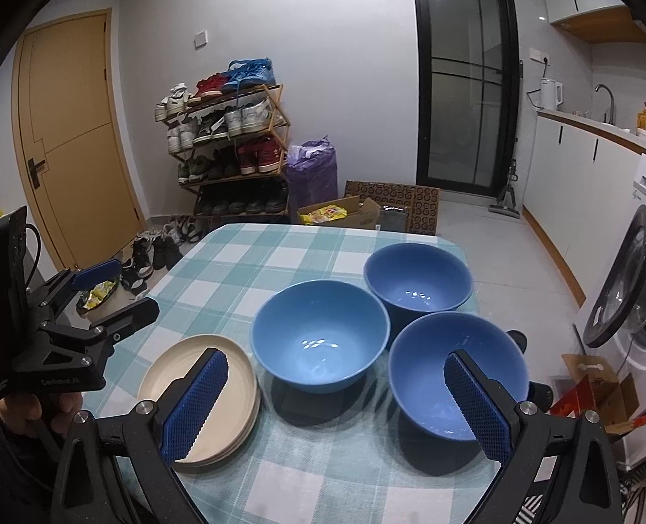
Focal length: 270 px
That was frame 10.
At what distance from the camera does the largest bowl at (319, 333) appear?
39.0 cm.

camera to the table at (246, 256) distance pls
61.7 cm.

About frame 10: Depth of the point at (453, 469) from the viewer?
20.6 cm.

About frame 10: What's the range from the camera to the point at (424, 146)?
171.2 cm.

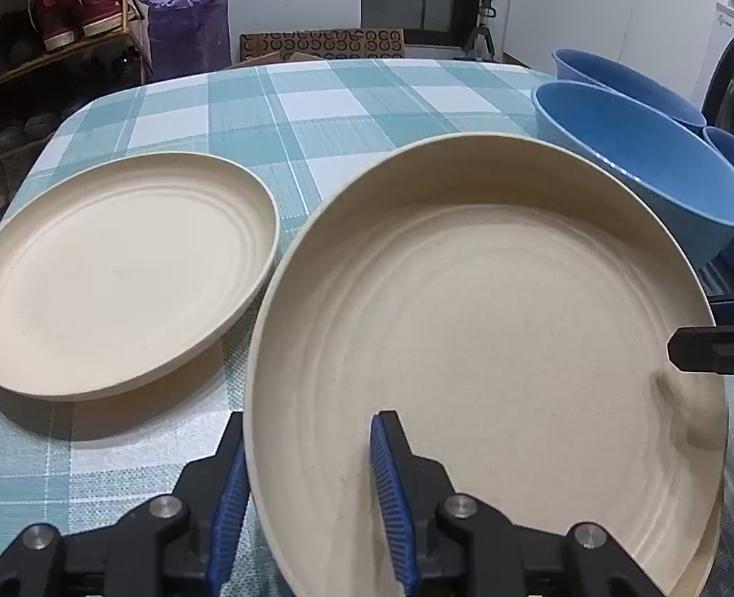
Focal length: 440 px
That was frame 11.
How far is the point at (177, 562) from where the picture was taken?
6.1 cm.

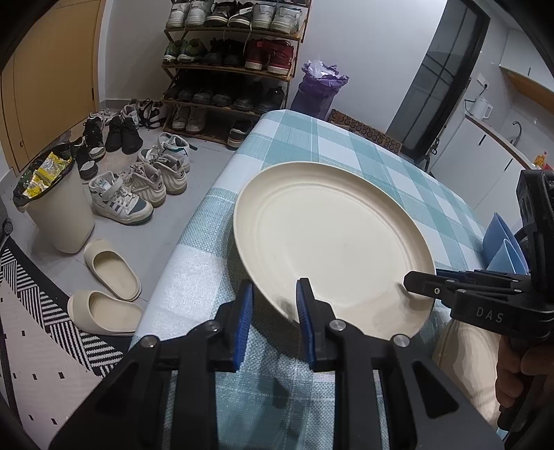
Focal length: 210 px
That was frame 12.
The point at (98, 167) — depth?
70.7 cm.

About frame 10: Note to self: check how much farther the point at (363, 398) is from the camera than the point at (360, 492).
10.5 cm.

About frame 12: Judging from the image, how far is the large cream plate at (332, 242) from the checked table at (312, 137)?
23.6 cm.

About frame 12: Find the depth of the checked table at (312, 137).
34.6 cm.

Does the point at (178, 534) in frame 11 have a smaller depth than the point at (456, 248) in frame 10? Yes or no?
Yes.

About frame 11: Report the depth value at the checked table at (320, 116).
37.8 cm.

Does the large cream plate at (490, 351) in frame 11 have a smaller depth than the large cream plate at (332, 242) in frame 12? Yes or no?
Yes.

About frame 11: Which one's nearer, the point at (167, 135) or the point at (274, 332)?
The point at (274, 332).

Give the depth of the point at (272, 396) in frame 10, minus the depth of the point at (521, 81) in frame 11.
-19.7 cm.

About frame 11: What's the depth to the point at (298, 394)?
12.6 cm.

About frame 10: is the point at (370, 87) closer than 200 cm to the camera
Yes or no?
Yes.

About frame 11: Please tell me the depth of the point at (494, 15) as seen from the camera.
170.0 cm.

